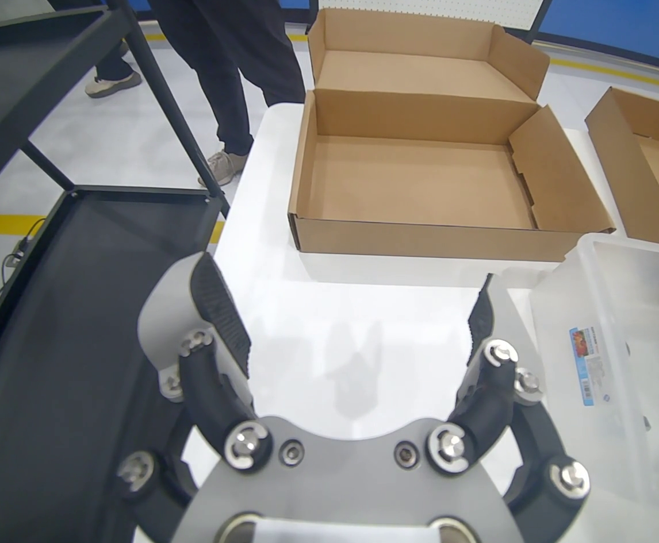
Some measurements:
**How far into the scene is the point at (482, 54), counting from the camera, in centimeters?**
roughly 45.0 cm

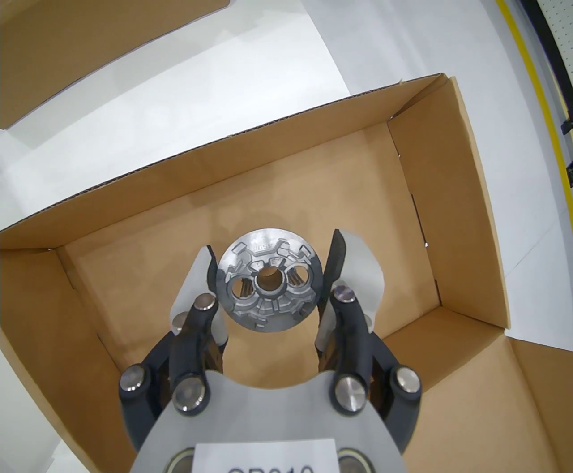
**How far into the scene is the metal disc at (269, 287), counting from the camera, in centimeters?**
roughly 11.2 cm

